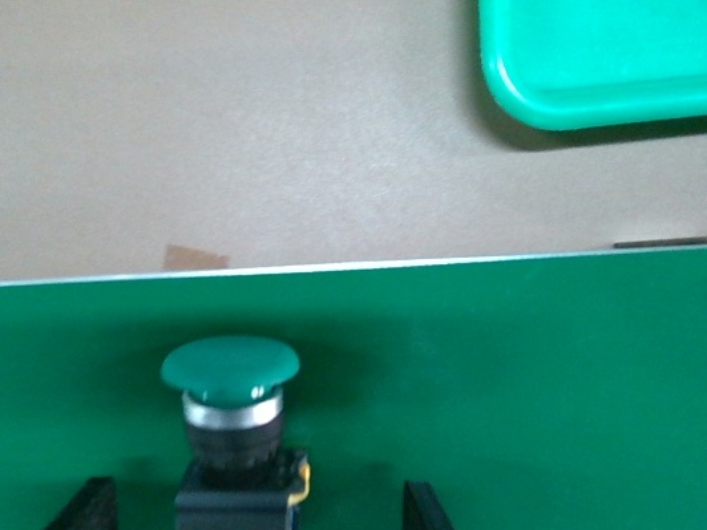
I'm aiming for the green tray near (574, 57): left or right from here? Hmm, right.
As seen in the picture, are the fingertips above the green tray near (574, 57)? No.
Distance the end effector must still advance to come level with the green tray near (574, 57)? It's 2.9in.
